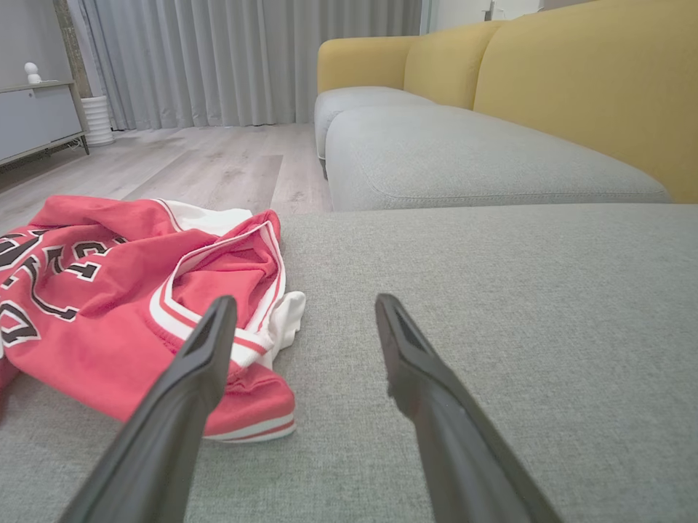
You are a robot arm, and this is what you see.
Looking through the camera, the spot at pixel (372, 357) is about 0.212 m away.
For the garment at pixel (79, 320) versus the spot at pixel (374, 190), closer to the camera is the garment at pixel (79, 320).
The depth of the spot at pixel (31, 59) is 2.219 m.
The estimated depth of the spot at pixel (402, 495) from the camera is 0.149 m.
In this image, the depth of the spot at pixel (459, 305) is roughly 0.254 m.
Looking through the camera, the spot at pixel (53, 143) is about 2.064 m away.
